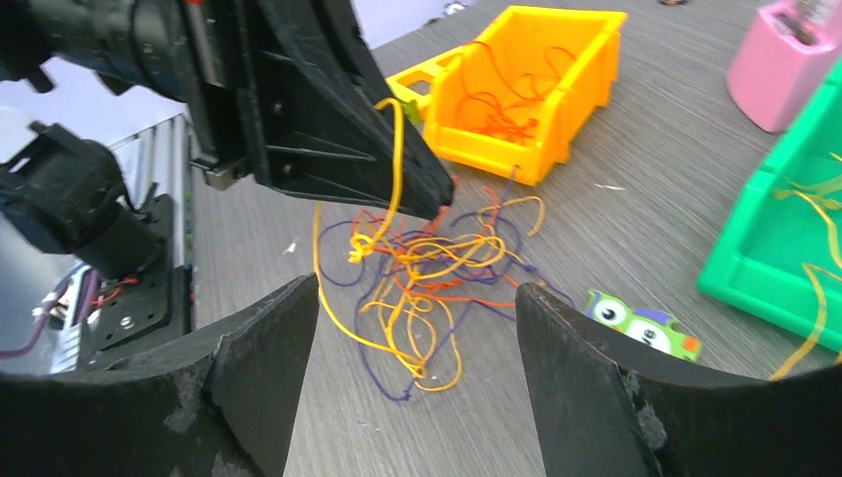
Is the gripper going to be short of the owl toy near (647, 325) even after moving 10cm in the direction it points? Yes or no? no
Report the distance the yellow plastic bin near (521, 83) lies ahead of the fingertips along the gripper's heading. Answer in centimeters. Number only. 35.5
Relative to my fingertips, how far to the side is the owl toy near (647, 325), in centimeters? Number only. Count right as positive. +14.1
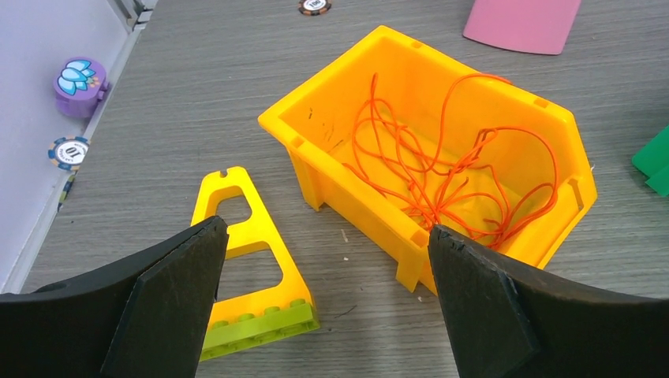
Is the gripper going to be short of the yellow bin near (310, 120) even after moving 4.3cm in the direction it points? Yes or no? yes
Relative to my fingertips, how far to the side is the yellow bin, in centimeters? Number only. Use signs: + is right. -1.3
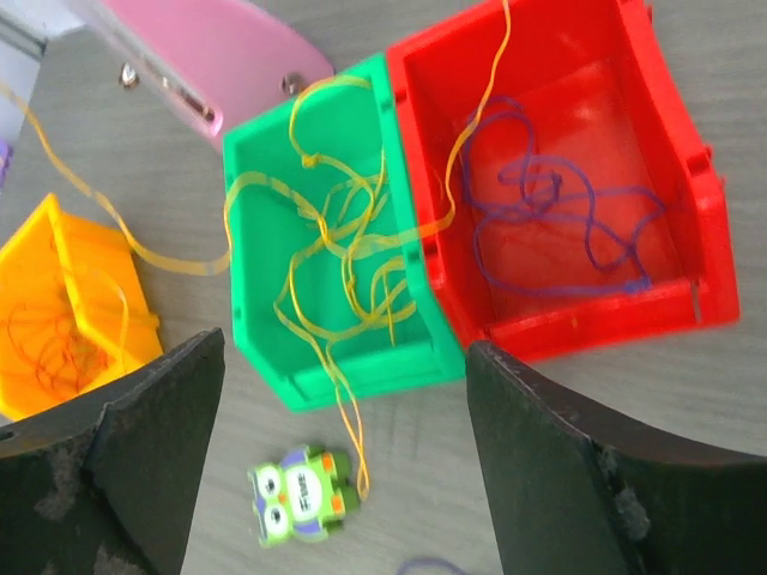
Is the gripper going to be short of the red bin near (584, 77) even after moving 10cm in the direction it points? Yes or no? yes
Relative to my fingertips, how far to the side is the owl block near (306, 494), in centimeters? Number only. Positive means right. -2.6
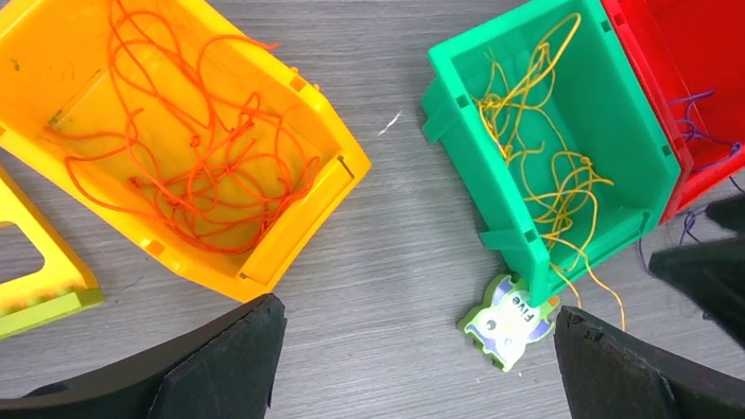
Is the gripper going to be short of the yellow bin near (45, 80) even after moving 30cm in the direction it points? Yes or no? no
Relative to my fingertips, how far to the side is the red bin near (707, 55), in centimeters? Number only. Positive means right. +23.3
